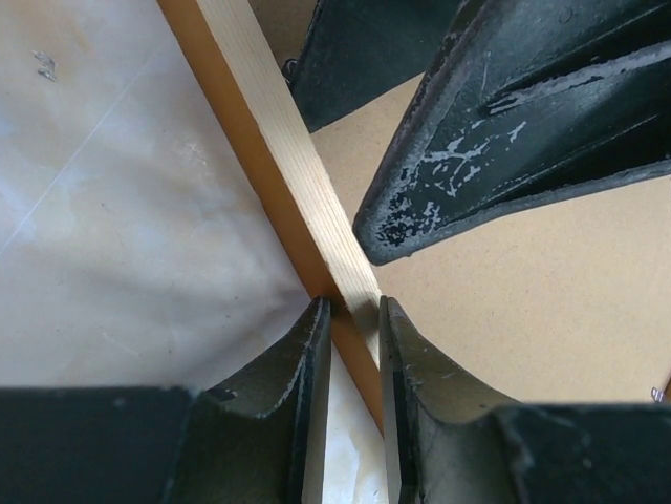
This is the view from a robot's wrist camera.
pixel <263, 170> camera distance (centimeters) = 14
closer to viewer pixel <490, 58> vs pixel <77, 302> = pixel <490, 58>
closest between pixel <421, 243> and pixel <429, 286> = pixel <421, 243>
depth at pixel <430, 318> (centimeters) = 18
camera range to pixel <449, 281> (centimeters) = 19
